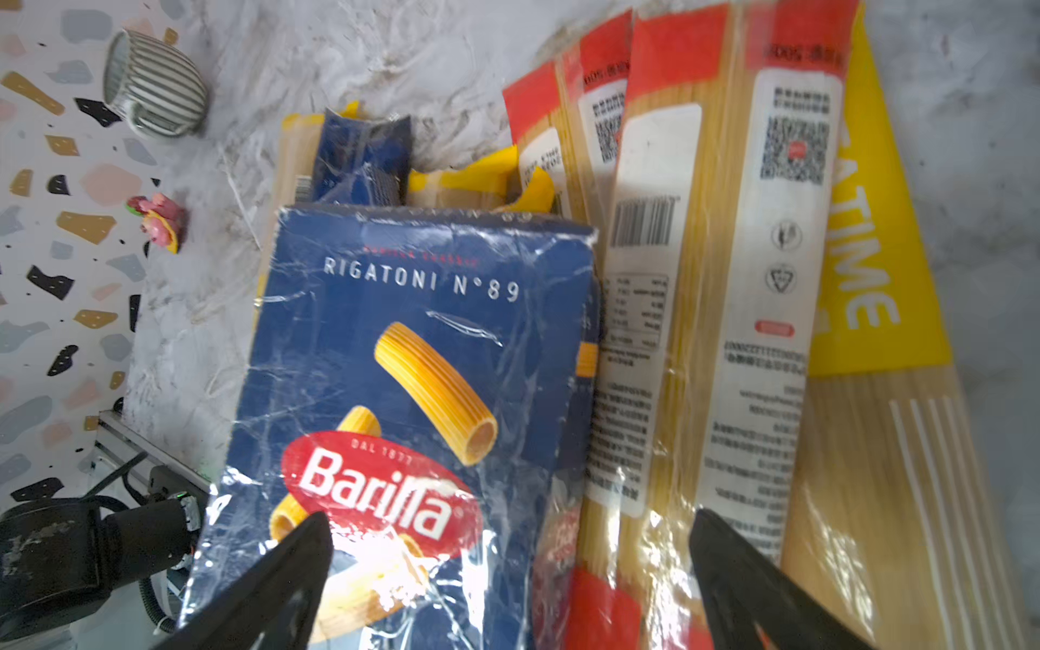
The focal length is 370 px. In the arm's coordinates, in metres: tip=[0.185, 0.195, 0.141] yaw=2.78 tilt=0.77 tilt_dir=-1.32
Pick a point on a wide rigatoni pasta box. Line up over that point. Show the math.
Wide rigatoni pasta box: pixel (406, 425)
Spot straight below the gripper: (543, 504)
Gap right in the image ≈ -0.053 m
Gap up in the image ≈ 0.021 m
Image right, in the arm's axes = (cos(yaw), sin(yaw)) = (cos(2.78), sin(2.78)) = (-0.935, 0.354)
Image up, in the arm's axes = (-sin(yaw), cos(yaw)) = (-0.354, -0.935)
Move = gap right · image right + gap up · image up = -0.053 · (-0.935, 0.354) + 0.021 · (-0.354, -0.935) = (0.042, -0.038) m
Target = tip + move = (0.185, 0.195) + (0.042, -0.038) = (0.227, 0.157) m
Length of the move = √(0.042² + (-0.038)²) = 0.057 m
Already lined up (within 0.02 m)? 0.057 ≥ 0.02, so no
